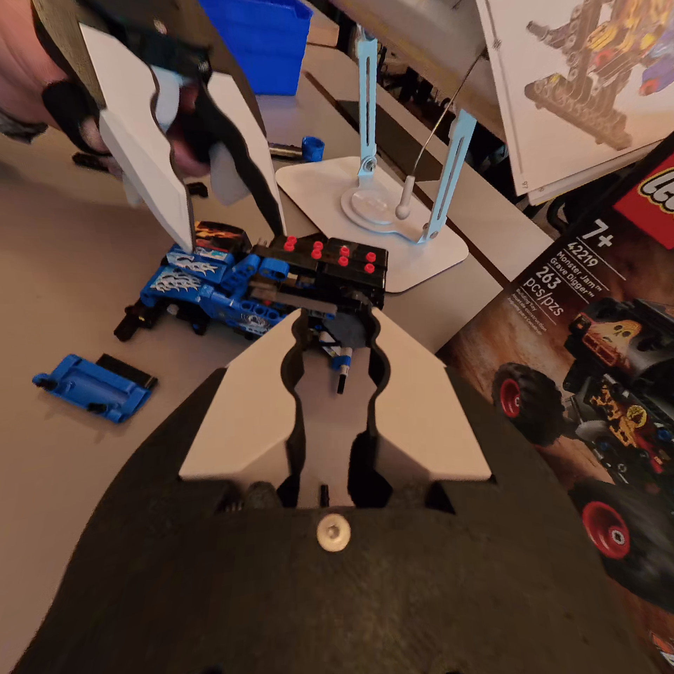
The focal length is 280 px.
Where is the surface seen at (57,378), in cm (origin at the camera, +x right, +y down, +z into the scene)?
(-17.1, 2.6, 17.3)

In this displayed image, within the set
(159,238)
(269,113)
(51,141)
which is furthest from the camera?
(269,113)

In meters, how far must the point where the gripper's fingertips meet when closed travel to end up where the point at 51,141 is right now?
0.376

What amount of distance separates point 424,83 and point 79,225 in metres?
2.566

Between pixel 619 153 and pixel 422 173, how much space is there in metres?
0.352

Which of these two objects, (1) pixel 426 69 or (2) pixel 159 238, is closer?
(1) pixel 426 69

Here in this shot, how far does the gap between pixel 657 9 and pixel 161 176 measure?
0.230 meters

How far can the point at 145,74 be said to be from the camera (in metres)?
0.140

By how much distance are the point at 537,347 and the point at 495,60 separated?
5.96 inches

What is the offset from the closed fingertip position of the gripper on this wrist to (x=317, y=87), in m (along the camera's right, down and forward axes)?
(-0.037, -0.454, 0.380)

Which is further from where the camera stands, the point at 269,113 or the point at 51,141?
the point at 269,113

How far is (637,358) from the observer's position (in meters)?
0.137

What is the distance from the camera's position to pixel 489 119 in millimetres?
172

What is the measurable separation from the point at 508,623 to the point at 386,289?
0.264 meters

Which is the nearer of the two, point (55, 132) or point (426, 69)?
point (426, 69)

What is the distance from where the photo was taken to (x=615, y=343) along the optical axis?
0.467ft

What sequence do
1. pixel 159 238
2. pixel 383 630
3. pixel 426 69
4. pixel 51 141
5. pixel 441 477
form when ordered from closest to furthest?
pixel 383 630 < pixel 441 477 < pixel 426 69 < pixel 159 238 < pixel 51 141

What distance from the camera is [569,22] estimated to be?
4.93 inches

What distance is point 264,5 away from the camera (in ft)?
1.219

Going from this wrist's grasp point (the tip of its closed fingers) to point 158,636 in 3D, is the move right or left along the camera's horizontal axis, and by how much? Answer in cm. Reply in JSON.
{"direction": "left", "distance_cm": 2.5}

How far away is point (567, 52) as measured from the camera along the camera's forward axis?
128 mm

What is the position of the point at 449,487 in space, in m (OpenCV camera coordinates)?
(0.024, 0.032, 0.061)

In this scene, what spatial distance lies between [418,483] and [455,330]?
244 mm

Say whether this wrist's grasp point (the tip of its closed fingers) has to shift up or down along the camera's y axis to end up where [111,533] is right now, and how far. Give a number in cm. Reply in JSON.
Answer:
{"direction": "down", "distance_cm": 5.1}

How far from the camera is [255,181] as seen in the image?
18.0 centimetres

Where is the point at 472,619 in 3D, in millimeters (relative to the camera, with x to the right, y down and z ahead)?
(19, 40, 40)

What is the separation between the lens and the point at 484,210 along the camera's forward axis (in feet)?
1.406
